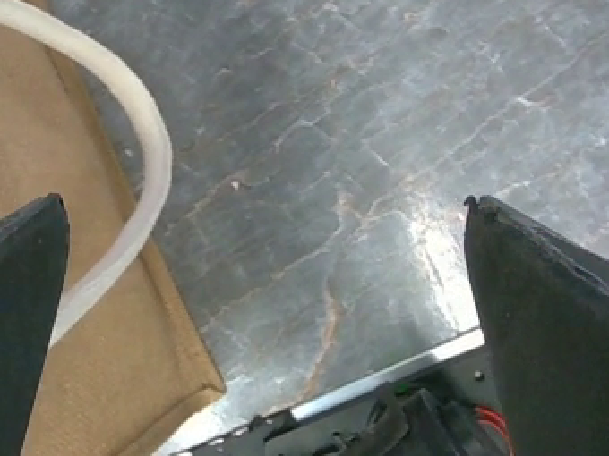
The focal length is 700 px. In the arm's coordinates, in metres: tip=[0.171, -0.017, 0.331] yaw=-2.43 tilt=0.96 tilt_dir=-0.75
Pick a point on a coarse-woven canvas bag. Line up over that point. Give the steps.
Coarse-woven canvas bag: pixel (131, 372)
Where the gripper would land: (339, 199)
Error right in the image ≈ -0.107 m
Error up in the image ≈ -0.092 m
Image right, in the arm's axes = (cos(yaw), sin(yaw)) = (cos(-2.43), sin(-2.43)) = (-0.757, -0.653)
Image up, in the arm's axes = (-sin(yaw), cos(yaw)) = (0.653, -0.757)
Move = error right · image right + error up · image up = -0.107 · (-0.757, -0.653) + (-0.092) · (0.653, -0.757) = (0.021, 0.140) m
Goal = tip + move = (0.171, -0.017) + (0.021, 0.140) = (0.192, 0.123) m
Distance to move = √(0.021² + 0.140²) = 0.142 m
Lined up already (within 0.02 m)? 0.142 ≥ 0.02, so no
